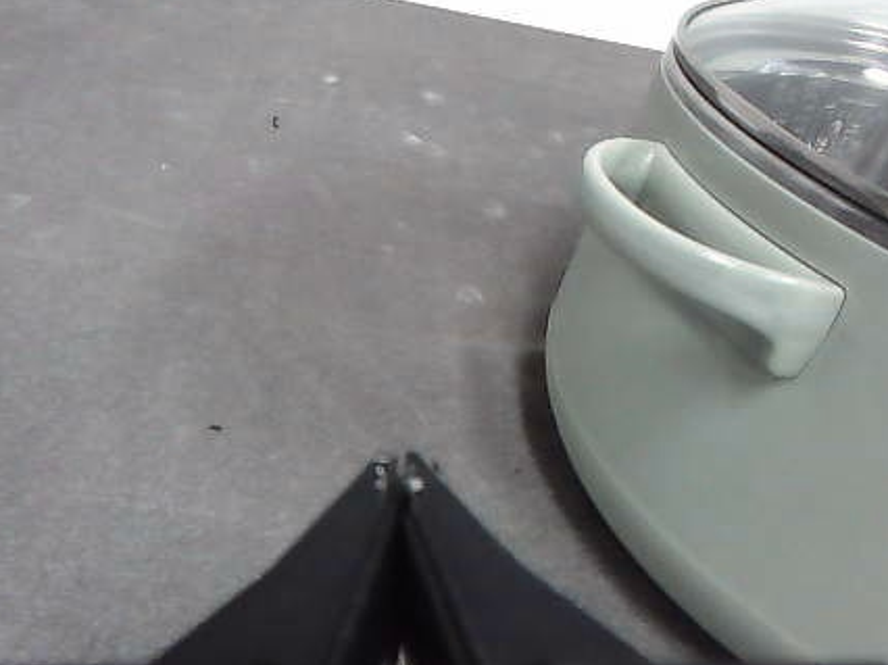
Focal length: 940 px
Judging by the picture, is the gripper right of the steamer at <799, 480> or left of it? Return JSON. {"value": "left"}
Relative to the gripper, is the lid at <882, 105> positioned on the left or the right in this image? Return JSON. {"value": "right"}
Would the fingertips undershoot the lid at <882, 105> if the gripper advanced 50 centimeters? Return JSON. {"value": false}
quick one: in the image, would the lid at <882, 105> go down or up to get to the steamer at <799, 480>? Return JSON. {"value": "down"}
